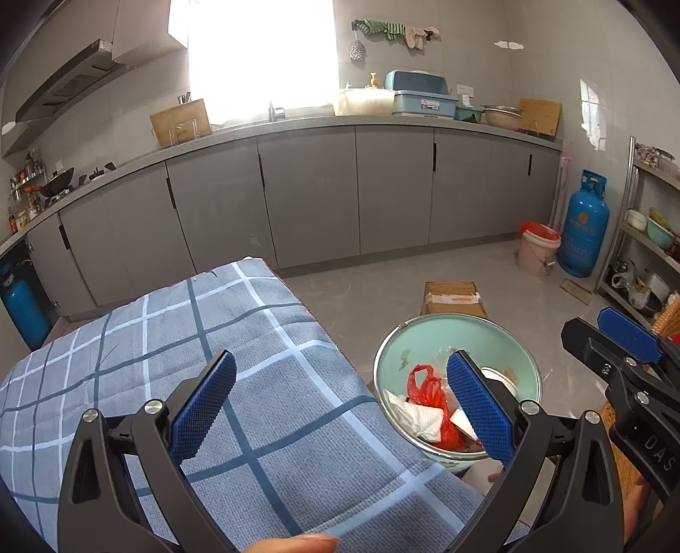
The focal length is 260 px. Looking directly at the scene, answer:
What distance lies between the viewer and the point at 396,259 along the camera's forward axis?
1454 mm

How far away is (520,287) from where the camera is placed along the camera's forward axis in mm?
1168

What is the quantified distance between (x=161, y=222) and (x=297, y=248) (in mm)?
696

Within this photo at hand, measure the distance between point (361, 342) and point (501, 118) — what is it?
1.54 metres

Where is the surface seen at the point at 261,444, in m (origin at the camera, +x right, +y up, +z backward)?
(-0.079, -0.163, -0.215)

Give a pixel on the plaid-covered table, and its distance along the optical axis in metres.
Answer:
[255,362], 0.305 metres

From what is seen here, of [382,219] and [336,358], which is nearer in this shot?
[336,358]

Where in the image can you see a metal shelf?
[646,238]

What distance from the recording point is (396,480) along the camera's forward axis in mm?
172

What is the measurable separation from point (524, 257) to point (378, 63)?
1523mm

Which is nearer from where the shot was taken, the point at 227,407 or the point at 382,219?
the point at 227,407

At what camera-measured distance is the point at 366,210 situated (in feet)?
4.07

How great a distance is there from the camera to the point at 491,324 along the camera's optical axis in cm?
33.1

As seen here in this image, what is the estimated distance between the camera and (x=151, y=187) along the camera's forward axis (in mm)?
908

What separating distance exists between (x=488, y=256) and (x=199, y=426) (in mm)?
1687

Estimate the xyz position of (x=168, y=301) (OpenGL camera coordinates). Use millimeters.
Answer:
(-324, -41, -417)

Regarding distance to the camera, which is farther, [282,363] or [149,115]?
[149,115]

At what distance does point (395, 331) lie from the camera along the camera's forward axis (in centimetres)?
34.2

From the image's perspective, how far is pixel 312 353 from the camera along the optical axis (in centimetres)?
30.9
